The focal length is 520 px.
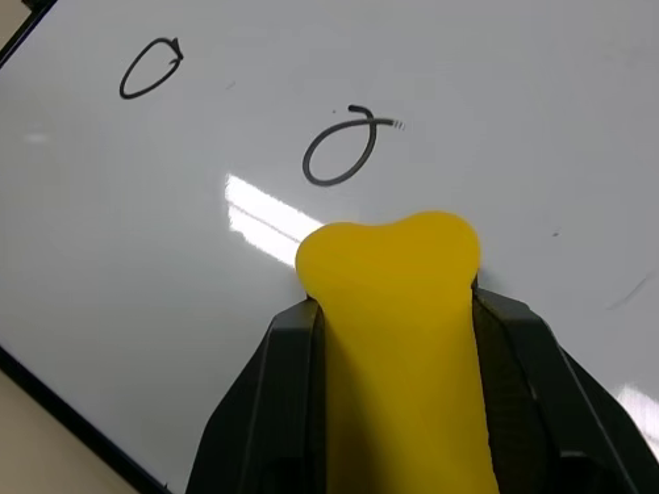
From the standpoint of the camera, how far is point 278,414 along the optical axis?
0.217ft

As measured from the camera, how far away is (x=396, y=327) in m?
0.093

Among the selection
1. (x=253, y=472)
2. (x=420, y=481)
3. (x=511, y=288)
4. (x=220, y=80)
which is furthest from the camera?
(x=220, y=80)

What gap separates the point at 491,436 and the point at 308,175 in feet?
0.273

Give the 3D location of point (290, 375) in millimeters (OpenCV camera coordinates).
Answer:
(-5, 18, 71)

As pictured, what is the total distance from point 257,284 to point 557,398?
8.4 centimetres

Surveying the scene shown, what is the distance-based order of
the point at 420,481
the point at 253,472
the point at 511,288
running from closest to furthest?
1. the point at 253,472
2. the point at 420,481
3. the point at 511,288

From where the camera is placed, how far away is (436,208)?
0.127 meters

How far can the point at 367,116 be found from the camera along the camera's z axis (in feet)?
0.467

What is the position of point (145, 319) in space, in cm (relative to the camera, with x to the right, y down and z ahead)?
(-4.9, 1.9, 13.8)

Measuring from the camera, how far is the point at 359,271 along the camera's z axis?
0.099 m

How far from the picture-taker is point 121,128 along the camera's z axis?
6.51 inches

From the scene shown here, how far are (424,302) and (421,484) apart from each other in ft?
0.102

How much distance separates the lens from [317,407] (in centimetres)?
7.6

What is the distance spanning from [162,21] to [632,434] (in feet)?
0.584

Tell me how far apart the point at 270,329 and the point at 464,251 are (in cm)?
4.1

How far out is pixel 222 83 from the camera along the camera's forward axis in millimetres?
161

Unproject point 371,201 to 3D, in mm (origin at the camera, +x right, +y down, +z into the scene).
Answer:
(11, -12, 133)

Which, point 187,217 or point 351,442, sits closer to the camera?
point 351,442

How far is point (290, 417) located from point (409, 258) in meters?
0.044

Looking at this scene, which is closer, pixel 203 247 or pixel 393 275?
pixel 393 275

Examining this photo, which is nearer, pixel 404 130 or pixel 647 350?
pixel 647 350

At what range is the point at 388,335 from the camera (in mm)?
93
